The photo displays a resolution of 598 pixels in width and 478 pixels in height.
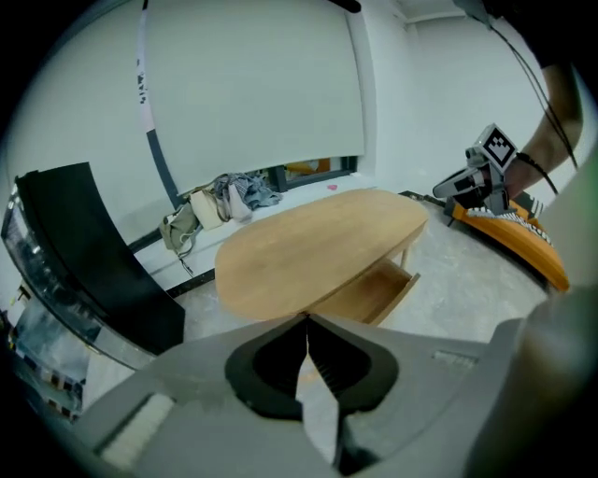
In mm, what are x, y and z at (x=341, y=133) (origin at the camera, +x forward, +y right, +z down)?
(1039, 348, -962)

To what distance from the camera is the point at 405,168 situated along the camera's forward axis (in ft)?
4.769

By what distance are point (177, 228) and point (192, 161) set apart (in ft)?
1.563

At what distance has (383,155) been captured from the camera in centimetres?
118.7

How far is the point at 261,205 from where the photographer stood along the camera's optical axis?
93.5 centimetres

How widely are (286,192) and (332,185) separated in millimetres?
398

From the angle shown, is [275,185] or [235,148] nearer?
[235,148]

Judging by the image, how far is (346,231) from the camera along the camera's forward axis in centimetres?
47.2

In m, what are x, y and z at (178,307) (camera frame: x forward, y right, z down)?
(0.684, -0.793, 0.427)

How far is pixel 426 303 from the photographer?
59.0 cm

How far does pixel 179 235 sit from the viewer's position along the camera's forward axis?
68.6 cm

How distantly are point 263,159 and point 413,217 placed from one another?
1.020 meters

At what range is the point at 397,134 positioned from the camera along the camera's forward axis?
1.129 m

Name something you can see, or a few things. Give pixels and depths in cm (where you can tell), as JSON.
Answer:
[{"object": "open drawer", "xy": [383, 290]}, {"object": "black cabinet", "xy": [84, 261]}, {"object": "table", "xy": [317, 247], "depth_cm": 42.4}]

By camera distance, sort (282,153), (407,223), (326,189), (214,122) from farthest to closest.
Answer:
(326,189) → (282,153) → (214,122) → (407,223)

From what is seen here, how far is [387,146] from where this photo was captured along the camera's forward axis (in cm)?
114.7

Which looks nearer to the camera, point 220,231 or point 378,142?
point 220,231

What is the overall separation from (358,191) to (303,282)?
2.342ft
